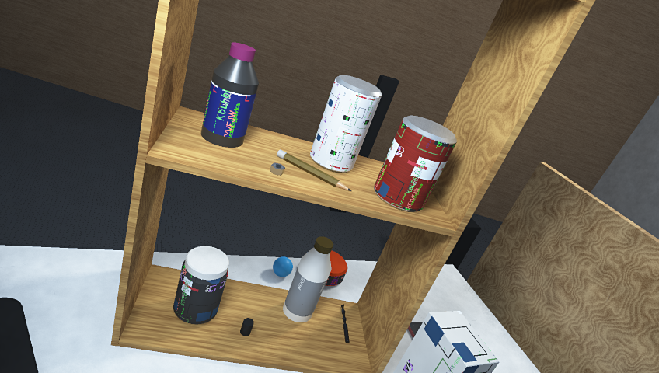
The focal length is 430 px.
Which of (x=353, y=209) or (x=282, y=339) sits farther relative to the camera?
(x=282, y=339)

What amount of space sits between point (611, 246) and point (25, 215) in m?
2.217

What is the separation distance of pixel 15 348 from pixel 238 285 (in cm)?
33.2

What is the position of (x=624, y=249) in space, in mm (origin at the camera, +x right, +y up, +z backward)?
(576, -122, -832)

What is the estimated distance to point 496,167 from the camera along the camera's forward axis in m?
0.520

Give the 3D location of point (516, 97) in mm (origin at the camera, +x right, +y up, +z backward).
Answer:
(222, 106, -506)

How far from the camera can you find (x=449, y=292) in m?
0.995

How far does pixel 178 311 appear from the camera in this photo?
2.171 feet

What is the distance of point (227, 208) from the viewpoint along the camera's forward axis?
8.189ft

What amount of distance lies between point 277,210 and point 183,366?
6.701 feet

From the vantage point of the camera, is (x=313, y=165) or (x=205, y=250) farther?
(x=205, y=250)

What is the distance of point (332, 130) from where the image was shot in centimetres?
56.9

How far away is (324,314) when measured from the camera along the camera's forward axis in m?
0.785

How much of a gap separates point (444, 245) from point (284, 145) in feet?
0.873

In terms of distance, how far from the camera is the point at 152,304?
0.679 metres

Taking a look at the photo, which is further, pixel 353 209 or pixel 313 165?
pixel 313 165

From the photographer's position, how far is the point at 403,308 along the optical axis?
0.650 m
